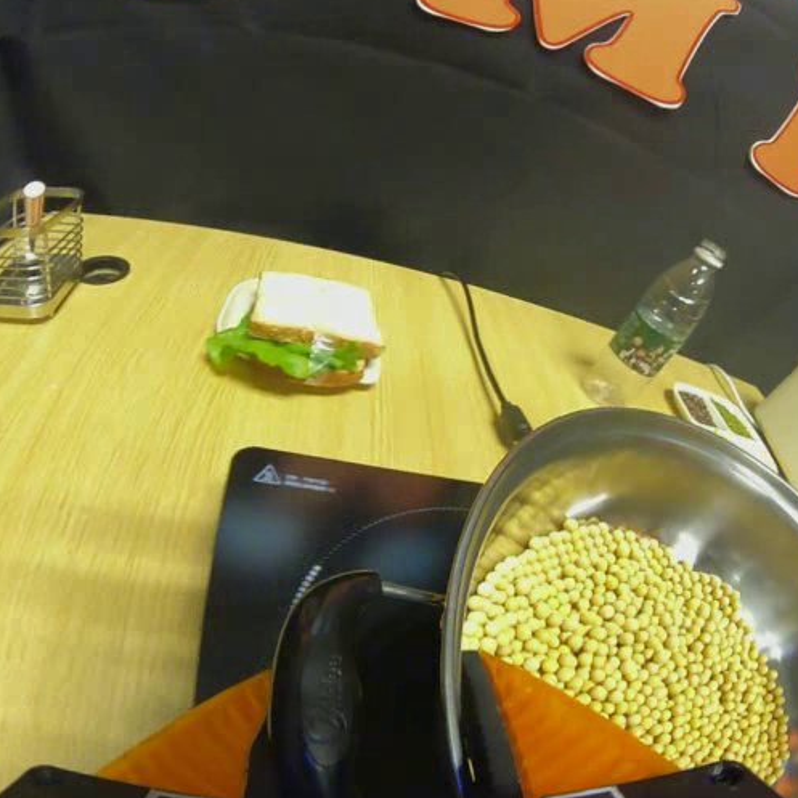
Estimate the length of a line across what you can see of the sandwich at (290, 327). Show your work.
Real size ≈ 11.1 cm
Endpoints: (240, 319), (382, 343)
Size in pixels = √((382 − 240)² + (343 − 319)²) = 144 px
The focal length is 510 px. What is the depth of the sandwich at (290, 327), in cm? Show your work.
Distance from the camera = focal length × real size / size in pixels = 510 × 11.1 / 144 = 39.3 cm
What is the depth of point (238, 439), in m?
0.33
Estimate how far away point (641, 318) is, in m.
0.45
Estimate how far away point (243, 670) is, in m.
0.17
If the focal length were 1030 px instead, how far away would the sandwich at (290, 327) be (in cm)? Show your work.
Distance from the camera = focal length × real size / size in pixels = 1030 × 11.1 / 144 = 79.4 cm
